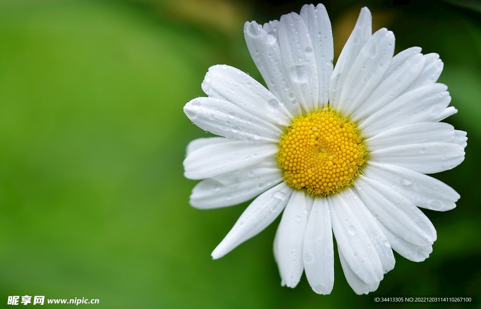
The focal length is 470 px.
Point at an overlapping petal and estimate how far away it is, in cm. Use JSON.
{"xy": [292, 239], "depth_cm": 8.2}
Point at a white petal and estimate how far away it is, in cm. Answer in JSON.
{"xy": [349, 55], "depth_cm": 7.5}
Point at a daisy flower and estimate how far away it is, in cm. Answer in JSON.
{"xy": [328, 148], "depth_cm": 7.9}
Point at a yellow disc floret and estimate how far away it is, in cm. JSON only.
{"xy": [321, 153], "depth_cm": 8.0}
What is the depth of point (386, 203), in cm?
7.8
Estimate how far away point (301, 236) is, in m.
0.08
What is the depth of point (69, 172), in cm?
10.6
